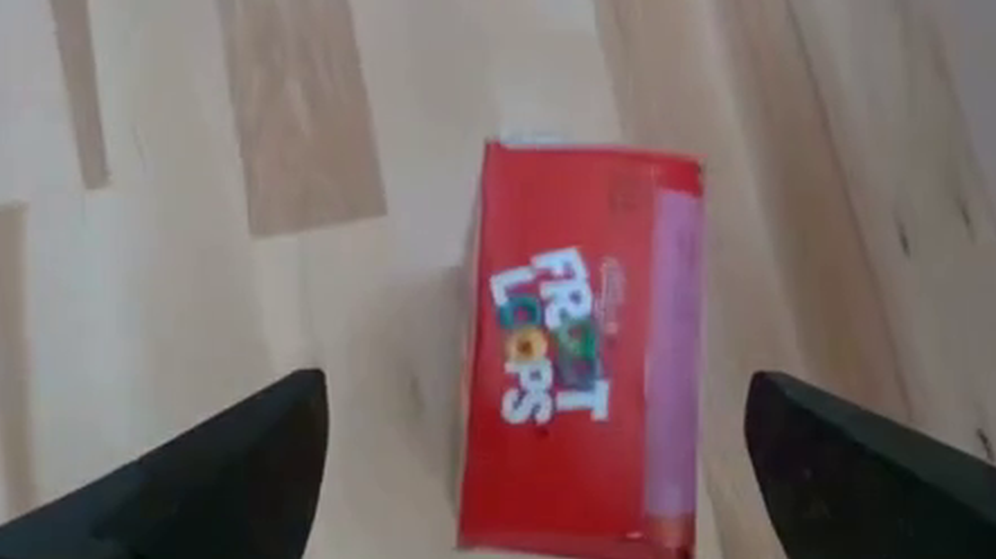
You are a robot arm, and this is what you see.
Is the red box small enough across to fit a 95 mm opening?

yes

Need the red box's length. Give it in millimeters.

67

